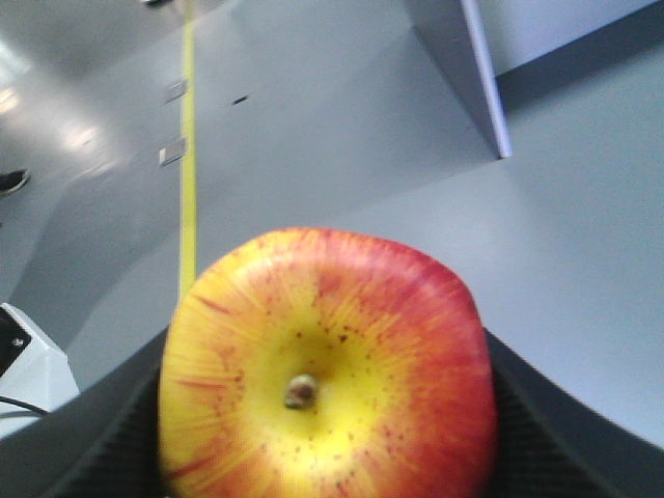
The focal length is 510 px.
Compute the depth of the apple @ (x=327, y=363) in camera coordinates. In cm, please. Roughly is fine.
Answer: 9cm
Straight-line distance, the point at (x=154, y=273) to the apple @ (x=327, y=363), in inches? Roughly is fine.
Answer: 68in
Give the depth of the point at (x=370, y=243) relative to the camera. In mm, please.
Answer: 99mm
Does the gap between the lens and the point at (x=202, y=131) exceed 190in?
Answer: no
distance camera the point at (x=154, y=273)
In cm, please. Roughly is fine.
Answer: 171cm
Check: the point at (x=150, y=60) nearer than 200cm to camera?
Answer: no
